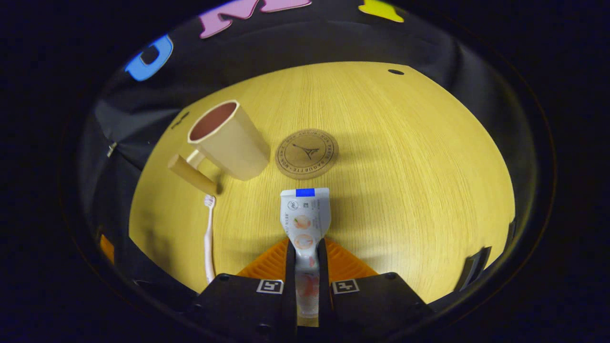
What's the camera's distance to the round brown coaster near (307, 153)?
22.3 cm
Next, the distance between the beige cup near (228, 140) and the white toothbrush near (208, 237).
16.9 cm
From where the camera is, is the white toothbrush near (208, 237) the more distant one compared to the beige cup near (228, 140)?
yes
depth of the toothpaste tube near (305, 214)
12.5 cm
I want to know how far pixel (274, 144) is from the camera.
25.0 cm
